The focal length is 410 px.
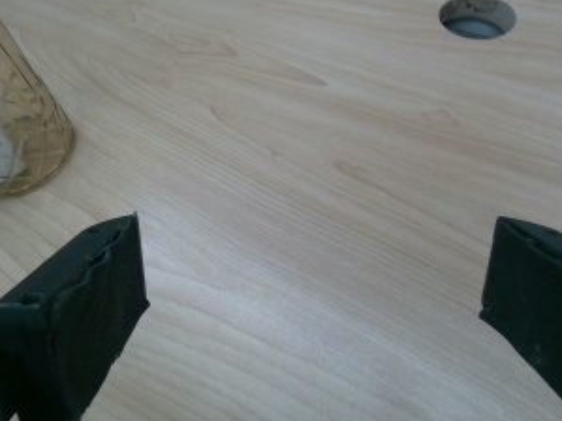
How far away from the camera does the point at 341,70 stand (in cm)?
26.8

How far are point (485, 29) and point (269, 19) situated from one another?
155 millimetres

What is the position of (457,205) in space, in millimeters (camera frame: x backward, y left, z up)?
(-209, -90, 2)

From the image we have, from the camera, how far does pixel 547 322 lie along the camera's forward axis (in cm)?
7.5

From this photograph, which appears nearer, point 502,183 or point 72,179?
point 502,183

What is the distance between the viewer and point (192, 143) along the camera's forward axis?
25.0 cm

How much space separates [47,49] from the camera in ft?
1.032

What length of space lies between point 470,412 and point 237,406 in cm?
9.4

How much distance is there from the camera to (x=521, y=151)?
0.222m

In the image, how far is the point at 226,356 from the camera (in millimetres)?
183

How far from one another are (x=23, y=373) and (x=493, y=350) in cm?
17.4

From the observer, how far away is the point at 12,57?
204mm

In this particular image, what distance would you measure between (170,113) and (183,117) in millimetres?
11

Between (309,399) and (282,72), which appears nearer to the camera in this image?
(309,399)

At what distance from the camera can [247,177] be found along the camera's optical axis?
9.14 inches

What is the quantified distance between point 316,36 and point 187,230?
16.9cm

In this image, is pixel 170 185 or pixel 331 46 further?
pixel 331 46

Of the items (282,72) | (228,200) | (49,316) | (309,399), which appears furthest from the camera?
(282,72)

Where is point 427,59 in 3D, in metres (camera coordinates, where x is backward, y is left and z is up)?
(-0.265, -0.095, 0.099)

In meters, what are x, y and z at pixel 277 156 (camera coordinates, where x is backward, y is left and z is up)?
(-0.237, 0.002, 0.031)

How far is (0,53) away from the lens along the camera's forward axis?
0.643ft

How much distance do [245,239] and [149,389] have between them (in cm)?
8.2

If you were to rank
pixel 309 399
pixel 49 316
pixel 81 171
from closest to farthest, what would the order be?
pixel 49 316
pixel 309 399
pixel 81 171
